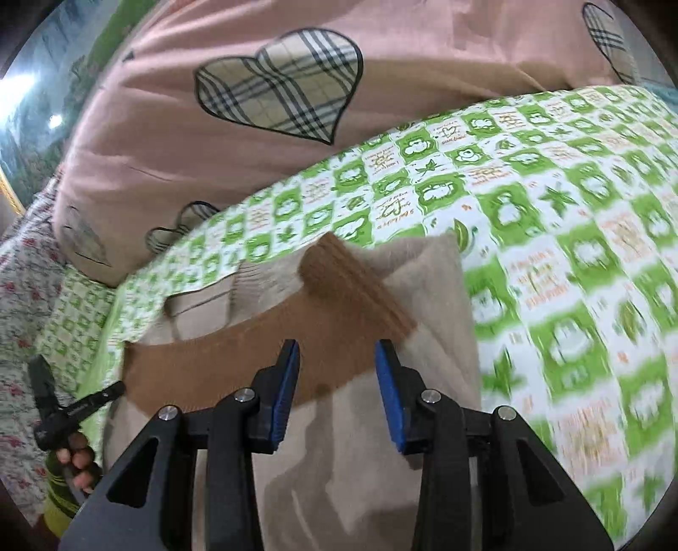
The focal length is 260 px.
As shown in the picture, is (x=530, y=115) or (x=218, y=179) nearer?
(x=530, y=115)

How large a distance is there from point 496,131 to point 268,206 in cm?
29.0

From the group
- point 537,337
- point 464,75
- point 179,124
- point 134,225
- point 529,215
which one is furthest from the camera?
point 134,225

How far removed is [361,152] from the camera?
0.29 meters

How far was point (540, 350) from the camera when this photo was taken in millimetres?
98

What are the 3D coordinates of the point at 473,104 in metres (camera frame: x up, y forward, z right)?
(0.220, 0.237, 0.171)

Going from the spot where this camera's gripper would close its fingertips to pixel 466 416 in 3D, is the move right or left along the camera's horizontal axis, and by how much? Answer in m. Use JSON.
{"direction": "right", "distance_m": 0.041}

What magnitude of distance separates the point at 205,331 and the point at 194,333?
0.068ft

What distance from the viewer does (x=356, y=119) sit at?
0.957 ft

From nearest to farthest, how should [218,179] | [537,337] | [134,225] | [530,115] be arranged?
1. [537,337]
2. [530,115]
3. [218,179]
4. [134,225]

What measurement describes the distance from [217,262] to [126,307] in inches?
14.58

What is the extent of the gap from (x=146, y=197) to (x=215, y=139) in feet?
0.59

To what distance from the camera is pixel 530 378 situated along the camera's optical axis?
94mm

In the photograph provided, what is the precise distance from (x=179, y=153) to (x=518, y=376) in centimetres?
45.5

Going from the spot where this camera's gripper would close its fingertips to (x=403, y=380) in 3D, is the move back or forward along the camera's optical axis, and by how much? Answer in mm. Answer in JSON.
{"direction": "back", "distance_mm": 44}

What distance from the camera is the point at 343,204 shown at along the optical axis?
0.836 feet

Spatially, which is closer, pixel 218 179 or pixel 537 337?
pixel 537 337

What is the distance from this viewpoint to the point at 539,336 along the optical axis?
10.2 centimetres

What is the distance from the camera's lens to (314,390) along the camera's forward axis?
148 mm

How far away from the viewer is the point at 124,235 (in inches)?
16.87

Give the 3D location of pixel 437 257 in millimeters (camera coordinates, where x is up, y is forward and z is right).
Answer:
(14, 144, 58)

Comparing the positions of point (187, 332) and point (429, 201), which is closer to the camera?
point (429, 201)

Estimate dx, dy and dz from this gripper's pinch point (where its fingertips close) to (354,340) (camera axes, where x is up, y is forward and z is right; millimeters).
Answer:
(1, 22, 9)

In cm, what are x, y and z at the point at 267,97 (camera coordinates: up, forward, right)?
(23.8, 26.8, -9.0)

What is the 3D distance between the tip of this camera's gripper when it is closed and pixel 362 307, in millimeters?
36

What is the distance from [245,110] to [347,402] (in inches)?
13.83

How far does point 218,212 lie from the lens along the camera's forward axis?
0.39 metres
